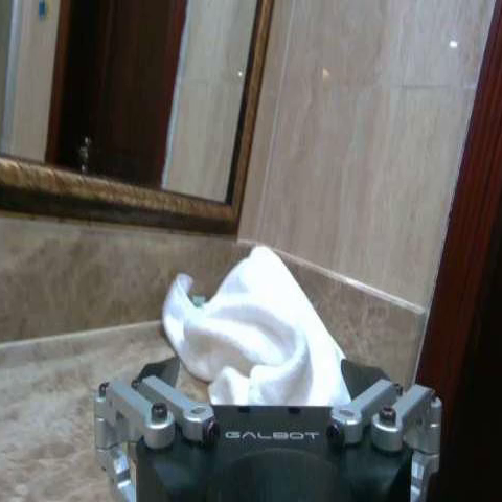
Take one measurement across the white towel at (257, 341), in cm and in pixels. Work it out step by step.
Actual size ~ 16.4 cm
Edges: (201, 378), (311, 307)
Size in pixels = sqrt((311 - 201)**2 + (378 - 307)**2) = 131 px
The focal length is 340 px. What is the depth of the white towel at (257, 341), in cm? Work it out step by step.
Distance from the camera = focal length * actual size / size in pixels = 340 * 16.4 / 131 = 42.6 cm
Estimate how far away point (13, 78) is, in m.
1.614
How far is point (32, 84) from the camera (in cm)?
154.7
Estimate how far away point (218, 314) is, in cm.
46.1
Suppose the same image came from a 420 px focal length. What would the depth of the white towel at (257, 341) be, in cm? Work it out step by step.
Distance from the camera = focal length * actual size / size in pixels = 420 * 16.4 / 131 = 52.6 cm
